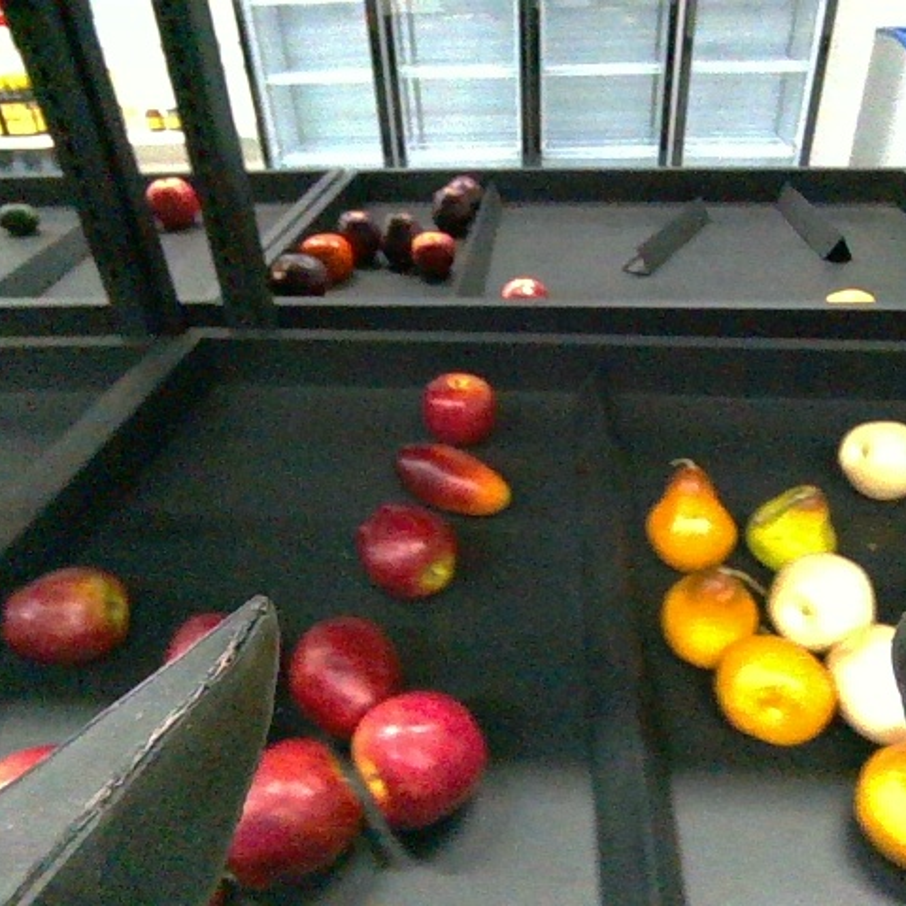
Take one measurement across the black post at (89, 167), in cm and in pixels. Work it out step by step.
Physical span ≈ 7.9 cm
Edge pixels: (64, 175), (133, 154)
Span in the image = √((133 - 64)² + (175 - 154)²) = 72 px
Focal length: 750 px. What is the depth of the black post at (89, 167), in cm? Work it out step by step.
Distance = focal length · physical span / span in the image = 750 · 7.9 / 72 = 82.3 cm
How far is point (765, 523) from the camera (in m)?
0.660
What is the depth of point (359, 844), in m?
0.464
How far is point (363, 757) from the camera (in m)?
0.458
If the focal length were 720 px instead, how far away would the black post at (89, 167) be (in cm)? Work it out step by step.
Distance = focal length · physical span / span in the image = 720 · 7.9 / 72 = 79.0 cm
